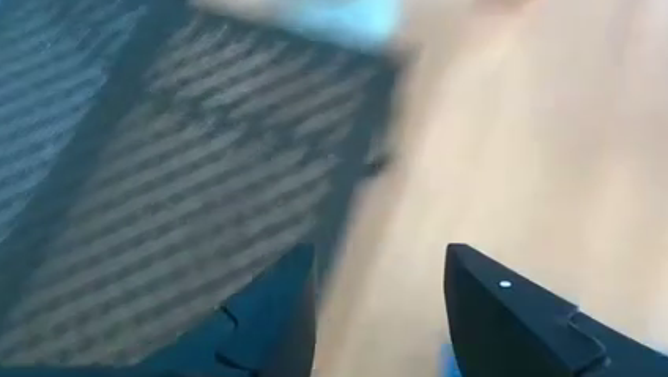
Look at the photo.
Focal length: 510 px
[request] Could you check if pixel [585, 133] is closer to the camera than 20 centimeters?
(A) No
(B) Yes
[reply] (A)
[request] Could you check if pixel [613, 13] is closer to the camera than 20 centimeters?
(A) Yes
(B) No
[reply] (B)
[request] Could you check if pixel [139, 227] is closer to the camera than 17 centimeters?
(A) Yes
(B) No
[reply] (B)
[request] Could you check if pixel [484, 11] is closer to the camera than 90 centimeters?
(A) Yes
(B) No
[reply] (A)
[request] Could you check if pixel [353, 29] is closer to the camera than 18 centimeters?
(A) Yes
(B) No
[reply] (B)
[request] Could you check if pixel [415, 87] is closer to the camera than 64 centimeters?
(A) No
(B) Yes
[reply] (B)
